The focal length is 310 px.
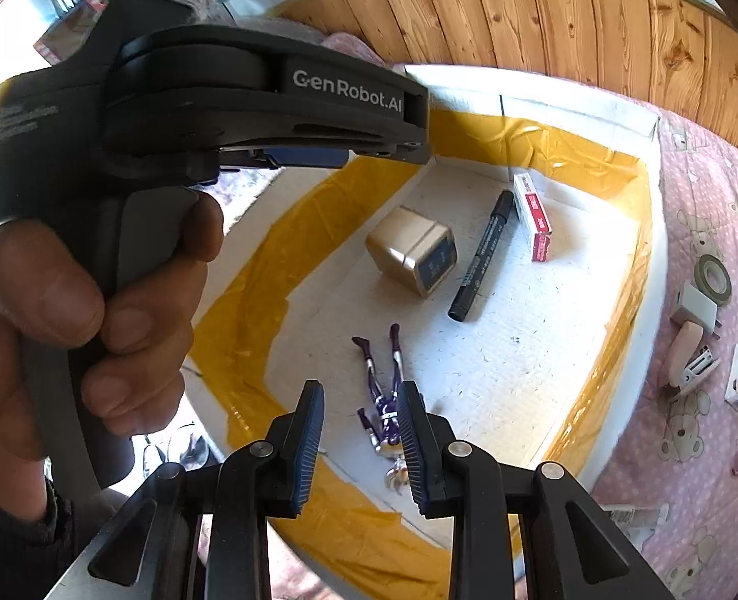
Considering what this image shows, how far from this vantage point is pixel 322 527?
0.348 ft

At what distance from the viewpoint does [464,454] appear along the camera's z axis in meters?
0.074

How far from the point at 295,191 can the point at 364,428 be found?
17.8cm

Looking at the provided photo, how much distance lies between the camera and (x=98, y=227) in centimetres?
6.0

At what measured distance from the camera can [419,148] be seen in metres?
0.136

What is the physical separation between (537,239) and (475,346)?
93mm

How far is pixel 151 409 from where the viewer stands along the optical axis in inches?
3.30

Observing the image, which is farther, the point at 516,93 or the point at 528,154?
the point at 528,154

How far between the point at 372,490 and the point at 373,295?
160 millimetres

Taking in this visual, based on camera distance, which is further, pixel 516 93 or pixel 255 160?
pixel 516 93

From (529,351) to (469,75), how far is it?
0.730 feet

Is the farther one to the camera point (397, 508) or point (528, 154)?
point (528, 154)

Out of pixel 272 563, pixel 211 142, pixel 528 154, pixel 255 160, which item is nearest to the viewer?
pixel 211 142

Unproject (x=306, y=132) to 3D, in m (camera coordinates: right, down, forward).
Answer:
(-0.016, -0.042, 0.070)

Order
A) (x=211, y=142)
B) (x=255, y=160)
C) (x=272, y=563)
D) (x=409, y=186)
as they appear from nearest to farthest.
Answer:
1. (x=211, y=142)
2. (x=255, y=160)
3. (x=272, y=563)
4. (x=409, y=186)

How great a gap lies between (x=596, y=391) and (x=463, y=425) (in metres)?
0.096

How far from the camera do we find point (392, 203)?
304 mm

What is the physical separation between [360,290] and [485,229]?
0.123 metres

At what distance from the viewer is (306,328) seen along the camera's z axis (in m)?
0.281

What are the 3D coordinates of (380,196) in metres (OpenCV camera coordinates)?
(0.012, -0.098, 0.286)

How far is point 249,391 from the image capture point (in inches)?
8.77

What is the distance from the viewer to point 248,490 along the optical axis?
5.9cm

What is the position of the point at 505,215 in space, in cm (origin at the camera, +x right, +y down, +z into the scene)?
(11.9, -7.4, 24.9)
